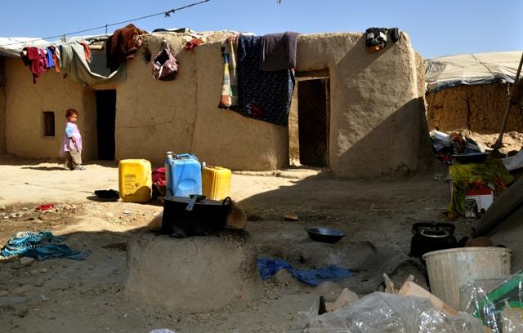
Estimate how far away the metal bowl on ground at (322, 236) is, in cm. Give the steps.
Edges: (306, 232), (344, 235)
Real size ≈ 36.2 cm
Apparent size = sqrt((344 - 306)^2 + (235 - 232)^2) = 38 px
Focal length ≈ 530 px
Depth = focal length * real size / apparent size = 530 * 36.2 / 38 = 504.9 cm
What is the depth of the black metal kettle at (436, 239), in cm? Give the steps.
Edges: (410, 240), (457, 240)
Real size ≈ 33.8 cm
Apparent size = 457 - 410 = 47 px
Depth = focal length * real size / apparent size = 530 * 33.8 / 47 = 381.1 cm
